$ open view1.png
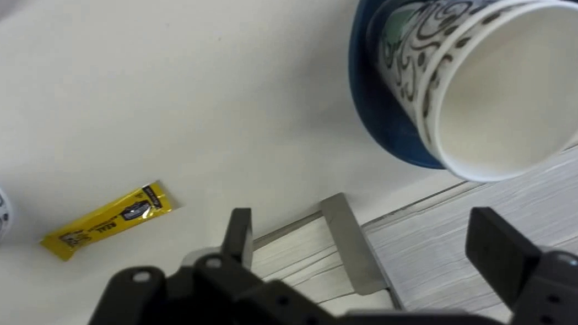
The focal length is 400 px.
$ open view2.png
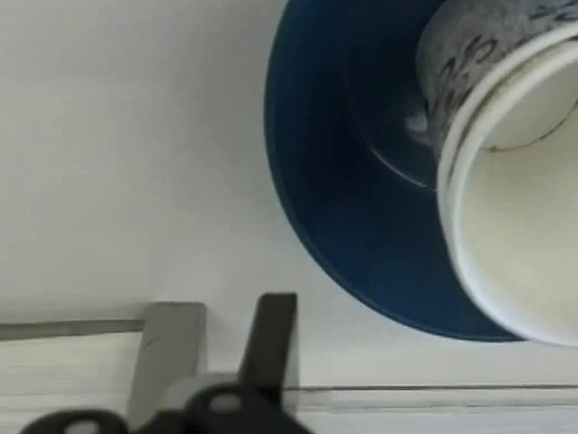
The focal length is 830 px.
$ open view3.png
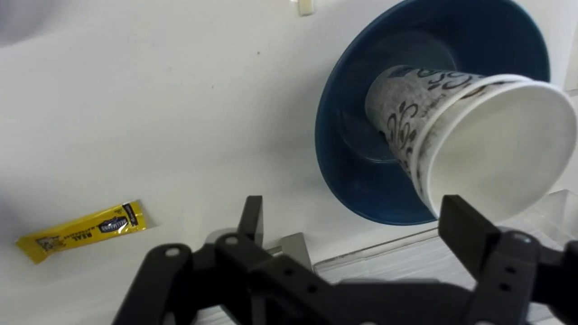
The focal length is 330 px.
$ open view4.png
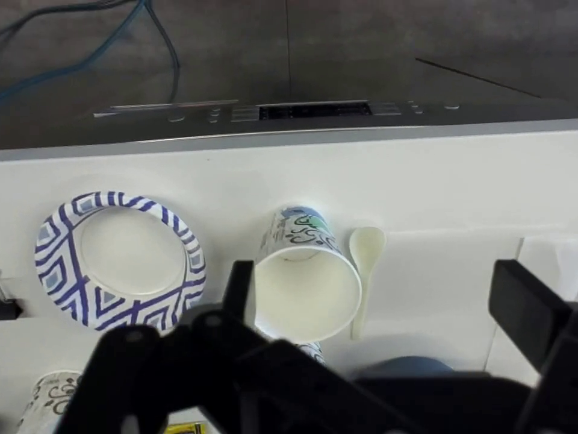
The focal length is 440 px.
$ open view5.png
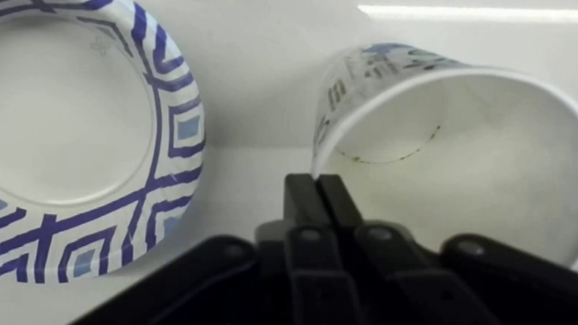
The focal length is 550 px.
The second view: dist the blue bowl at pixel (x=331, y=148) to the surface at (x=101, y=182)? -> Between the blue bowl at pixel (x=331, y=148) and the surface at (x=101, y=182), the distance is 97 mm.
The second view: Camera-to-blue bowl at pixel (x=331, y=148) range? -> The blue bowl at pixel (x=331, y=148) sits 306 mm from the camera.
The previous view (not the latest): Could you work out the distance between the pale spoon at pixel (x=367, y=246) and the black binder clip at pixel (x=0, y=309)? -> A straight line from the pale spoon at pixel (x=367, y=246) to the black binder clip at pixel (x=0, y=309) would be 373 mm long.
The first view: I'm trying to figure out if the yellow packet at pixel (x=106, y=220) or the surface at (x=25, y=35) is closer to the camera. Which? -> Measured from the camera, the closer of the yellow packet at pixel (x=106, y=220) and the surface at (x=25, y=35) is the surface at (x=25, y=35).
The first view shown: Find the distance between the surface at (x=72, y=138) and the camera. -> The surface at (x=72, y=138) appears at a camera distance of 295 mm.
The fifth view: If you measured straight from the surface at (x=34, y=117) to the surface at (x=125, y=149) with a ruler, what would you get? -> Taking depth into account, the surface at (x=34, y=117) and the surface at (x=125, y=149) are 47 mm apart.
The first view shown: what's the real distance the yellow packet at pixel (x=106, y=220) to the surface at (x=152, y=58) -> The yellow packet at pixel (x=106, y=220) and the surface at (x=152, y=58) sit about 142 mm from each other.
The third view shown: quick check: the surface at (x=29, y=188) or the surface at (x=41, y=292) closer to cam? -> Looking at the surface at (x=29, y=188) and the surface at (x=41, y=292), the camera sits closer to the surface at (x=29, y=188).
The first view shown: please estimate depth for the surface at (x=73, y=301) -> The distance between the lens and the surface at (x=73, y=301) is 382 mm.
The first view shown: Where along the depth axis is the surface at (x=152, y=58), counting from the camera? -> The range from the camera to the surface at (x=152, y=58) is 276 mm.
